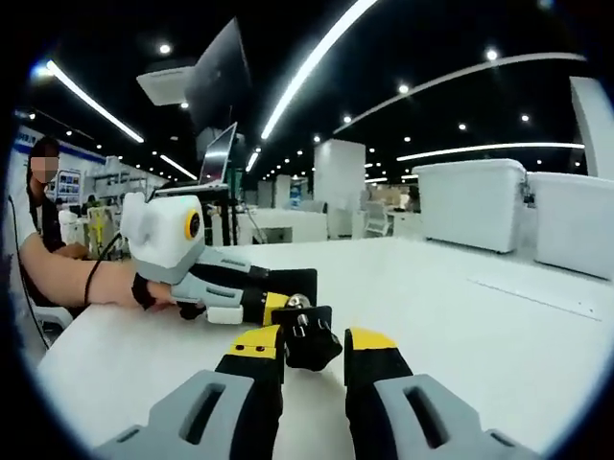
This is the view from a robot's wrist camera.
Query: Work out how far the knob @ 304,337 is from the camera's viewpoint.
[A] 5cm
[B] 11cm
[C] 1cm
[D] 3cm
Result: [B]
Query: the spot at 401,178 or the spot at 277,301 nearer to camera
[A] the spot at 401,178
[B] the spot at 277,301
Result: [B]
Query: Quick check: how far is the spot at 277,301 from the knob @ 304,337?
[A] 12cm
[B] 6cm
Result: [B]
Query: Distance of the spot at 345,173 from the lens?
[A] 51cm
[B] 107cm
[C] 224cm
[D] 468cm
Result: [D]
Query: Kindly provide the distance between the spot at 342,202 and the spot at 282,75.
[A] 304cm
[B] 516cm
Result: [A]
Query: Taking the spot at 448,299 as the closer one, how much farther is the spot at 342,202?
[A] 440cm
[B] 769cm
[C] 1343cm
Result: [A]
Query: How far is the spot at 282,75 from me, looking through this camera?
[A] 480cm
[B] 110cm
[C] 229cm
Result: [C]
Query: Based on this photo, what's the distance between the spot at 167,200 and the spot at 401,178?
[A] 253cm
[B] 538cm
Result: [B]
